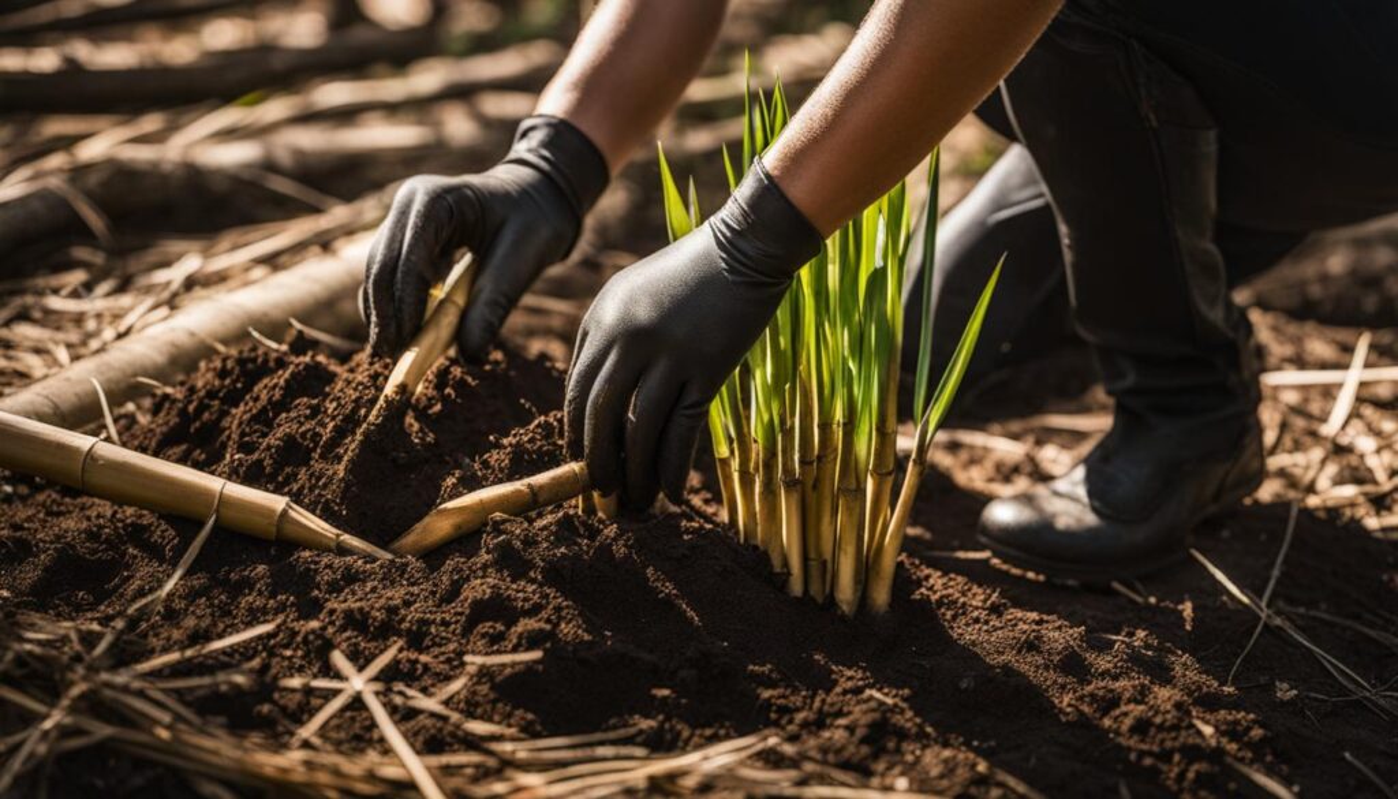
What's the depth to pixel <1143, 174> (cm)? About 126.1 centimeters.
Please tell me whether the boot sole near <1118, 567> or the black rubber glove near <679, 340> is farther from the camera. The boot sole.
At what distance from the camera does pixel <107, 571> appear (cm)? About 112.8 centimeters.
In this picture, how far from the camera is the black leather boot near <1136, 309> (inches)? About 52.4 inches.
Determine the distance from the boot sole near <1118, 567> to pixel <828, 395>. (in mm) About 330 millimeters.
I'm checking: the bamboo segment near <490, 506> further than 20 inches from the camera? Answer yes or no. Yes.
